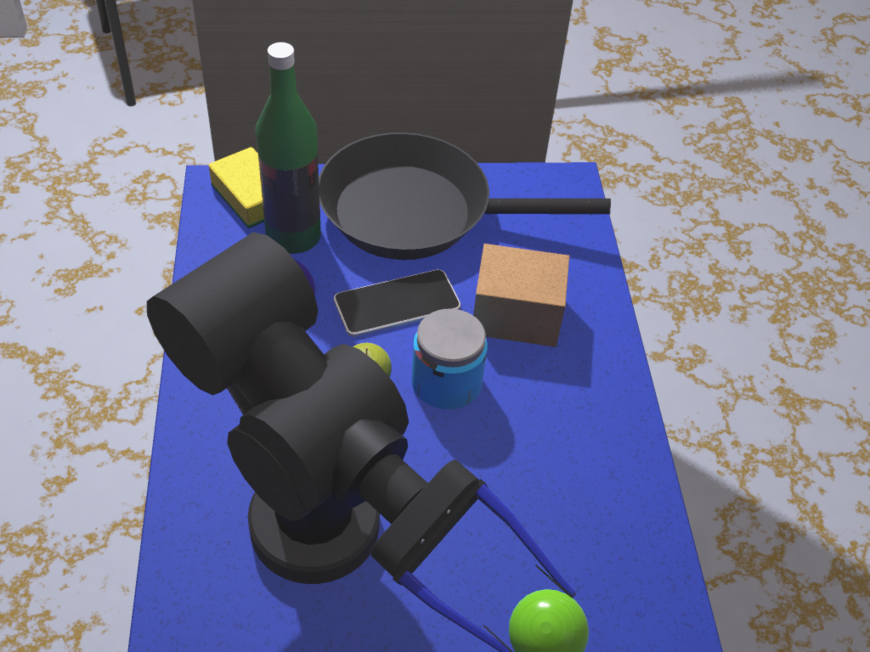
> Could you estimate how far the jar at (449, 359) is from the camera?
Approx. 4 feet.
> From where the camera is, is the spot at (277, 322) the more distant one compared to the bottle at (288, 159)? Yes or no?
No.
> How far is the sponge at (240, 185) from me, looking through this camera?
Approx. 5 feet.
> Find the distance between the spot at (111, 382) and the camera.
Approx. 8 feet.
> Let me know the depth of the pan at (418, 195).
Approx. 5 feet.
> I wonder if the spot at (288, 379) is further away from the camera than the spot at (823, 641). Yes or no?
No.
